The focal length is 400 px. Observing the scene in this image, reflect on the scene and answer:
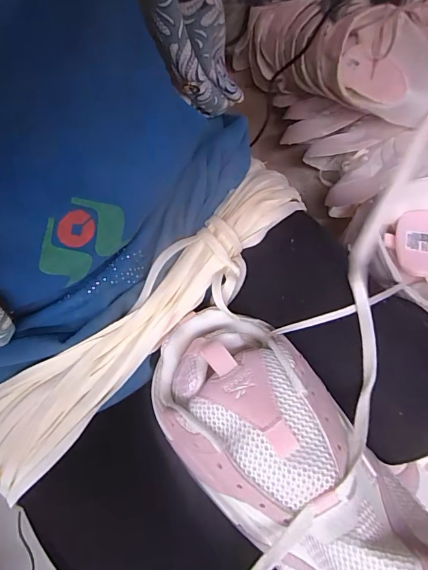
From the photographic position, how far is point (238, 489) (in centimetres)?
26.0

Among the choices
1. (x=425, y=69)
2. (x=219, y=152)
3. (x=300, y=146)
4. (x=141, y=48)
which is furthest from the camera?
(x=300, y=146)

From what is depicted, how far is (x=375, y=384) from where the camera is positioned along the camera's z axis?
290mm

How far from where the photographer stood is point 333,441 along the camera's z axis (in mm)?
262

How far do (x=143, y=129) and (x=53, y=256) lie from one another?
0.339ft

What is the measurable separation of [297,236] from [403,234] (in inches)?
8.41

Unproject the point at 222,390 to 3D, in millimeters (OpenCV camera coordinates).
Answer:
(5, 70, 270)

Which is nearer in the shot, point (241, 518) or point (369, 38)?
point (241, 518)

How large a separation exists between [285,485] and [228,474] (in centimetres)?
3.5

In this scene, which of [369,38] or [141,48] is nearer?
[141,48]

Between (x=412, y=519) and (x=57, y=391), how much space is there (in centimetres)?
25.0

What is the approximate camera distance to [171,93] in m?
0.264

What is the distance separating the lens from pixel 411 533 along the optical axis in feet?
0.858

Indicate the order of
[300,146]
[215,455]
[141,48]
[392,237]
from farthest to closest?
[300,146]
[392,237]
[215,455]
[141,48]

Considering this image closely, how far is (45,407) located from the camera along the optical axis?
0.285 metres

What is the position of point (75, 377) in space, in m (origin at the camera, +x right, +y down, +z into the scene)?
(-0.103, 0.068, 0.292)

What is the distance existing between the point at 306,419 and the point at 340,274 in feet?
0.394

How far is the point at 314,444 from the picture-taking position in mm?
265

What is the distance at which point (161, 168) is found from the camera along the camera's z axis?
0.938 feet

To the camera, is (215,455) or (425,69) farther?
(425,69)

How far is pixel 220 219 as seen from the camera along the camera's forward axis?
331 mm

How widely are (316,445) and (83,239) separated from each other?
20.0cm

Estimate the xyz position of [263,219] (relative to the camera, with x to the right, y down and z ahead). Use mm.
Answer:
(40, -55, 336)
